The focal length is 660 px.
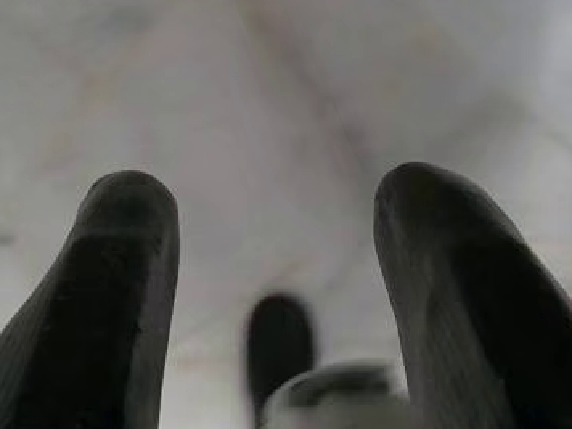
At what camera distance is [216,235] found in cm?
63.9

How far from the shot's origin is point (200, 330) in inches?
25.30

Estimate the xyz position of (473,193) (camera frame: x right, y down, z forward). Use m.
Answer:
(0.026, -0.003, 0.093)

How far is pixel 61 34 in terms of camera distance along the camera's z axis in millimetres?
640

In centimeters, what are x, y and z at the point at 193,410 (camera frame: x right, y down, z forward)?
(-9.1, 19.1, 64.5)

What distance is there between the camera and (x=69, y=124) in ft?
2.06

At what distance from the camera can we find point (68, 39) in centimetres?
63.8

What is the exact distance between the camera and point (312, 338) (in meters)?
0.65

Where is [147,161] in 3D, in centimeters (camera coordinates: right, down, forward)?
(-13.7, -5.3, 62.9)

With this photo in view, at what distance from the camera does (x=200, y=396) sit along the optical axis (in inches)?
25.39

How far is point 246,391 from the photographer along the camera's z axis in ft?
2.13

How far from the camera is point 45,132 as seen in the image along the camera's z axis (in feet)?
2.06
